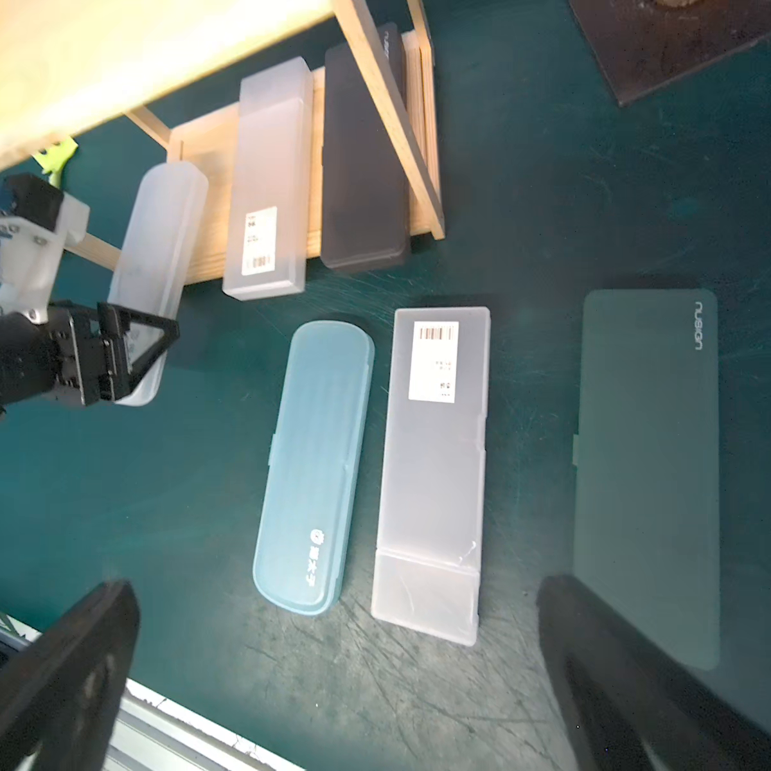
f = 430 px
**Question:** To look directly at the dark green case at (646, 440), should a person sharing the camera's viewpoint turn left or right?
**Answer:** Right

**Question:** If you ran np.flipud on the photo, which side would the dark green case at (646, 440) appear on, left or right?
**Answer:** Right

